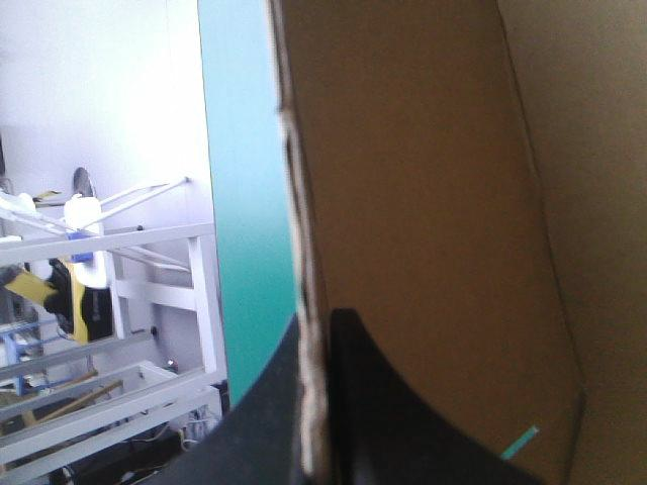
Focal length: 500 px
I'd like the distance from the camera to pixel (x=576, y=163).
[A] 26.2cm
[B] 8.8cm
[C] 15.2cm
[A]
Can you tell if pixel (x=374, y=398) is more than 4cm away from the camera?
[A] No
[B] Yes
[B]
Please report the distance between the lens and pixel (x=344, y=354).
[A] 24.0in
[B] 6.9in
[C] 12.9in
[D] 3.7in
[D]
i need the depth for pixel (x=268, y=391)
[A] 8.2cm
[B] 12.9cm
[A]
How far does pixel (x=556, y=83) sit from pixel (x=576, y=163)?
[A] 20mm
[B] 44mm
[B]
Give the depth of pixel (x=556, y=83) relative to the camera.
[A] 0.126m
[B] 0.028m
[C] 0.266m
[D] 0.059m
[C]
